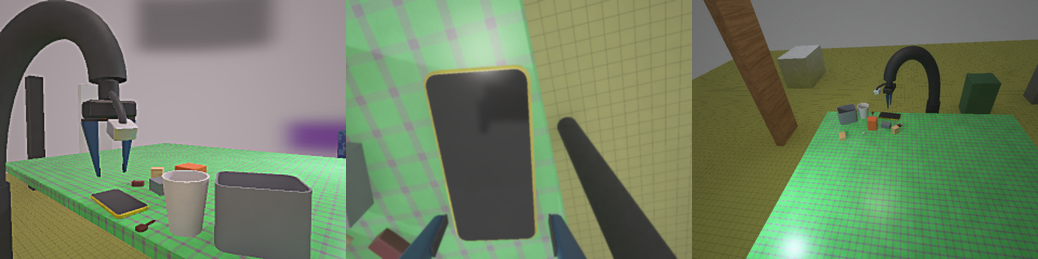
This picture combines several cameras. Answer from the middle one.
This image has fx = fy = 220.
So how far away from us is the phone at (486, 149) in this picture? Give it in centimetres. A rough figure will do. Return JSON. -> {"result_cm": 15}
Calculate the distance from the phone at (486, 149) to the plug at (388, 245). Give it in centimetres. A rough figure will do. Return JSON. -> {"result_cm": 12}
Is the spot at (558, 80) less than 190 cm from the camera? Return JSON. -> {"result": true}
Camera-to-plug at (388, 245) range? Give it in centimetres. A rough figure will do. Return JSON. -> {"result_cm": 18}
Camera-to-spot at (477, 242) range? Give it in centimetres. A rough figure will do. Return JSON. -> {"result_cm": 19}
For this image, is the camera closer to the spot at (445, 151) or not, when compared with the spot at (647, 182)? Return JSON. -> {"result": true}
